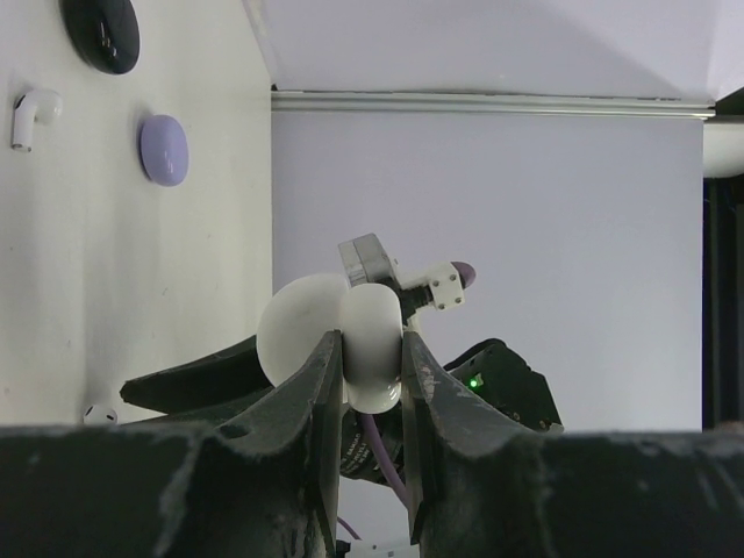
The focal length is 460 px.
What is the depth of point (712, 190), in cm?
217.7
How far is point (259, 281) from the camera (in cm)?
71.8
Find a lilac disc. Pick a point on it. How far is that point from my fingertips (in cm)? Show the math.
Where the fingertips would meet: pixel (372, 336), depth ≈ 14.9 cm
Lilac disc: pixel (164, 145), depth ≈ 30.1 cm
Forward = object depth − fingertip depth = 30.1 − 14.9 = 15.2 cm
Right of the fingertips ≈ -14.1 cm
Down from the fingertips ≈ -10.8 cm
Distance = √(forward² + right² + down²) = √(15.2² + (-14.1)² + (-10.8)²) = 23.4 cm
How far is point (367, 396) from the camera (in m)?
0.138
